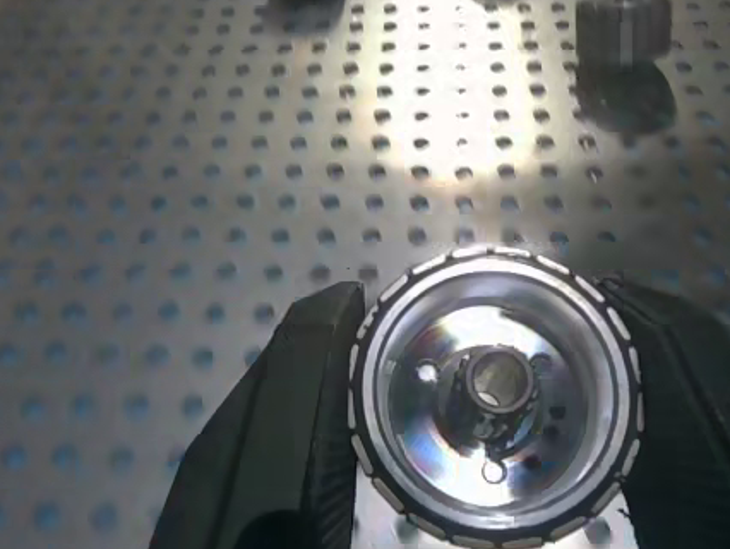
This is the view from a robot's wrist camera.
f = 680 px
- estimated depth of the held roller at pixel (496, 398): 0.08 metres
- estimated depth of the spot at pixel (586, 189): 0.22 metres
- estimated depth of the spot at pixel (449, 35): 0.28 metres
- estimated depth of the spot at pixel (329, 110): 0.26 metres
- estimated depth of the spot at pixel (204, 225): 0.23 metres
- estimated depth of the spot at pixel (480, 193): 0.23 metres
